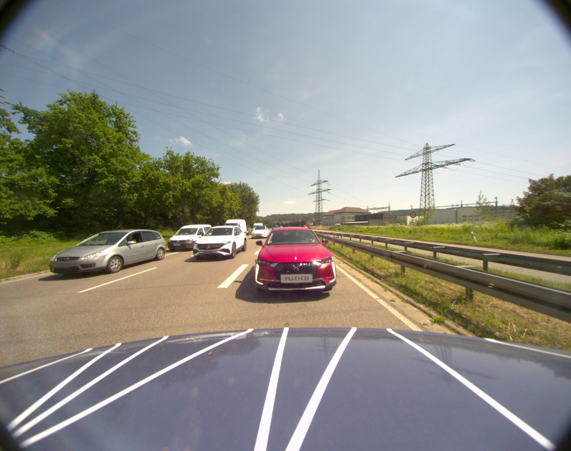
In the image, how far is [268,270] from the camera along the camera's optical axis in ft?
13.4

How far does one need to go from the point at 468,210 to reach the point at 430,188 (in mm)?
23937

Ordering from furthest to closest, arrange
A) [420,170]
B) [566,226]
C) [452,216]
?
[420,170] → [452,216] → [566,226]

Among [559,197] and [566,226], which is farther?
[559,197]

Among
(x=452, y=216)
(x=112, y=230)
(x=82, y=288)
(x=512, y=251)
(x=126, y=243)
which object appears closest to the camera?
(x=82, y=288)

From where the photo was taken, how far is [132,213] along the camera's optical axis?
3297 cm

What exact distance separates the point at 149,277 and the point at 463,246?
72.2ft

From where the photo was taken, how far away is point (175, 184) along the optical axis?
21.6m

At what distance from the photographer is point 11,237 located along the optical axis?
14669 millimetres

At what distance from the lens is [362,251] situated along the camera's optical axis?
732 cm

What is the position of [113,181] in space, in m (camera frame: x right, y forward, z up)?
(-15.00, 17.34, 3.99)

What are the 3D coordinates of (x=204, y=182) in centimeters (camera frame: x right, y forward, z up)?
(-935, 2274, 509)

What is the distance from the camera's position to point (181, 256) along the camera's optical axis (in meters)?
12.0

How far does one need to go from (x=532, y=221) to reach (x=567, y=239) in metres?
10.1

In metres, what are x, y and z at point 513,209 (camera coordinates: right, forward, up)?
(25.27, 22.35, 2.07)

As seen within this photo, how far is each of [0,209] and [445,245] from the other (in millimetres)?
33458

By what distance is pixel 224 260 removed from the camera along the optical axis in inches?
399

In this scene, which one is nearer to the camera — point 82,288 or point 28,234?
point 82,288

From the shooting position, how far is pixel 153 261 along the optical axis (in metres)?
9.48

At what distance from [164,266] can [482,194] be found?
36514 mm

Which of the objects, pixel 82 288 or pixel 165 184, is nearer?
pixel 82 288

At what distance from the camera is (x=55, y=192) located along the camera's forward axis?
56.9 ft

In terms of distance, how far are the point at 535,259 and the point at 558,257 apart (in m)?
2.30
